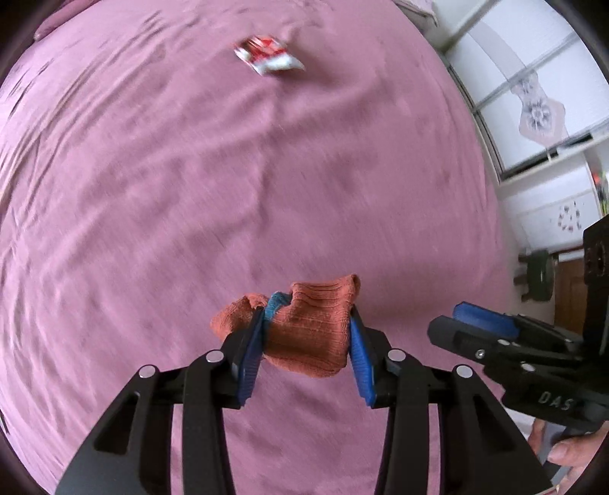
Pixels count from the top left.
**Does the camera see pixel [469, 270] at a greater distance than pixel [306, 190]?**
yes

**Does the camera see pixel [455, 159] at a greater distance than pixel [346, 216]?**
yes

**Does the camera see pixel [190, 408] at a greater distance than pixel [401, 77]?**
no

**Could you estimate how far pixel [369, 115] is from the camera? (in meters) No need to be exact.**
0.22 m

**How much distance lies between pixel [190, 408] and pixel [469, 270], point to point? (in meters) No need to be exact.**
0.28 m

